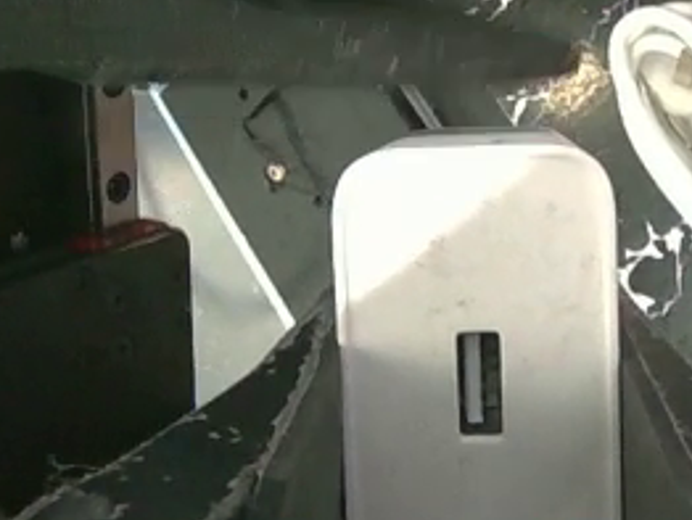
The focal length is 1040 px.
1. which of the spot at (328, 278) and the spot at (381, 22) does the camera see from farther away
I'd go with the spot at (328, 278).
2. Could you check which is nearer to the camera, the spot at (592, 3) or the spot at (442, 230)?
The spot at (442, 230), by the look of it.
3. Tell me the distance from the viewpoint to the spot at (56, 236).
Estimated at 7.7 inches.
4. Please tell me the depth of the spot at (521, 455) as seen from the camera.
I'd say 4.5 inches.
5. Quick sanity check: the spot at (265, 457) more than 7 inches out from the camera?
No.
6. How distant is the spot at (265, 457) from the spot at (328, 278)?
Around 16.3 inches.
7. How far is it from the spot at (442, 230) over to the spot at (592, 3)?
About 11.7 inches, straight-line.
